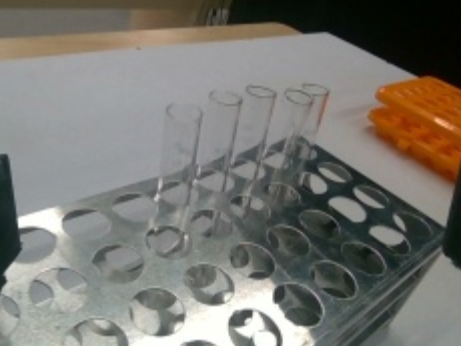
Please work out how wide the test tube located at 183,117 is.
about 1.4 centimetres
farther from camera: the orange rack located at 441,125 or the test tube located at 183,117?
the orange rack
